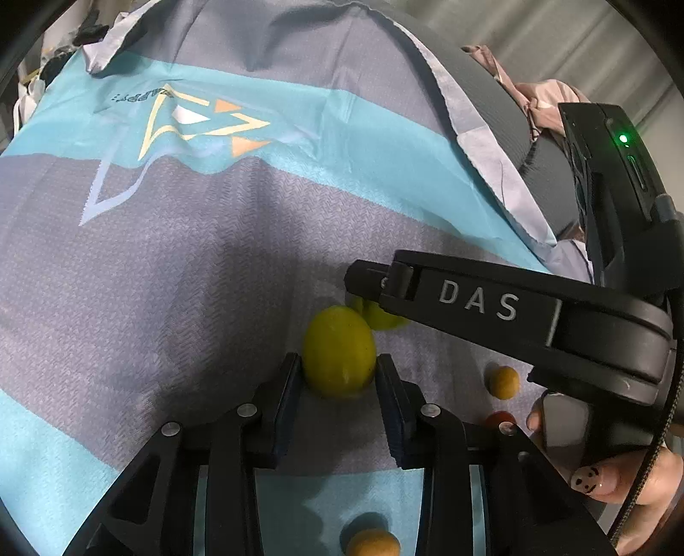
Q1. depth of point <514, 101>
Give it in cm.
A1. Point <514, 101> sits about 30.8 centimetres away.

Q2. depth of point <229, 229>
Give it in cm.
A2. Point <229, 229> sits about 10.8 centimetres away.

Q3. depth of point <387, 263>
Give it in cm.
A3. Point <387, 263> sits about 16.8 centimetres away.

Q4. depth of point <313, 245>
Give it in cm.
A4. Point <313, 245> sits about 15.1 centimetres away.

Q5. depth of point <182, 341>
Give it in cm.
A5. Point <182, 341> sits about 8.2 centimetres away.

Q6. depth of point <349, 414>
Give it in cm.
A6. Point <349, 414> sits about 12.5 centimetres away.

